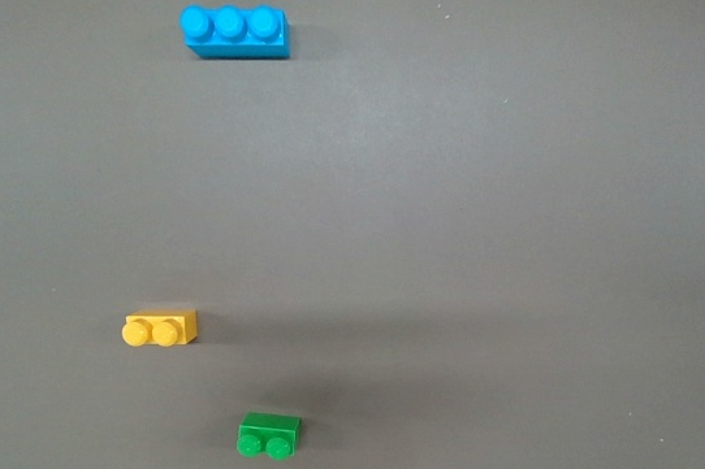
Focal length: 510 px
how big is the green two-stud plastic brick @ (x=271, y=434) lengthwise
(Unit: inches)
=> 2.6 inches
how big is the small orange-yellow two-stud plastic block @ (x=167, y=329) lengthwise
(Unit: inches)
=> 2.9 inches
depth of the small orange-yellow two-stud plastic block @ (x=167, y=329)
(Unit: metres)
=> 0.521 metres
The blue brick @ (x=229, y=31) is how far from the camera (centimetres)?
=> 46.2 centimetres
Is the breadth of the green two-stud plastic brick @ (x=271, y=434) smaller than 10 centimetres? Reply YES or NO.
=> YES
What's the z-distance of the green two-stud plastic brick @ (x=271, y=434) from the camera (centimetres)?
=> 55.4 centimetres
